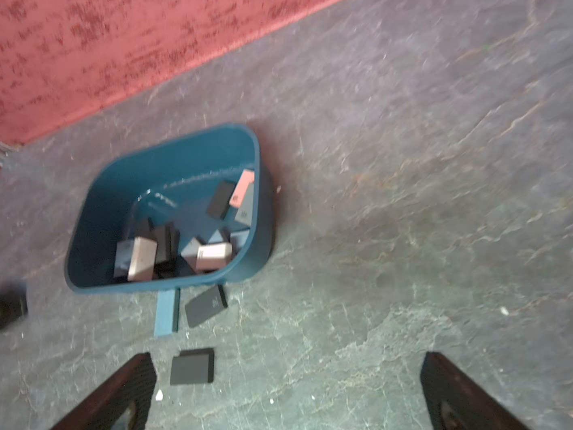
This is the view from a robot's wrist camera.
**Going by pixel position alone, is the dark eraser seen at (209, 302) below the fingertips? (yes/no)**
No.

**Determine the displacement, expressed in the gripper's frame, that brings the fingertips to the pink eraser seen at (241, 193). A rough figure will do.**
In the end effector's own frame, reaching the pink eraser seen at (241, 193) takes a move of 6 cm to the left, 4 cm down and 24 cm forward.

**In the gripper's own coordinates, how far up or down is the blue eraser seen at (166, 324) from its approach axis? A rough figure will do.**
The TCP, moving up or down in the gripper frame to center on the blue eraser seen at (166, 324), needs to go 15 cm down.

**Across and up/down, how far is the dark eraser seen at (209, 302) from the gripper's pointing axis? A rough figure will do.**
To line the gripper up with the dark eraser seen at (209, 302) in its own frame, it should move 8 cm to the left and 12 cm down.

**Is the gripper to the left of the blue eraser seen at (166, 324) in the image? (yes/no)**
no

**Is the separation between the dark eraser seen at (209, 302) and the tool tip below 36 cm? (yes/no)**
yes

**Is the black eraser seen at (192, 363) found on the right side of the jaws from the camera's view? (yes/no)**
no

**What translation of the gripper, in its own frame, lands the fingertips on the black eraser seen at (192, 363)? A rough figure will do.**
Go 10 cm to the left, 16 cm down and 12 cm forward.

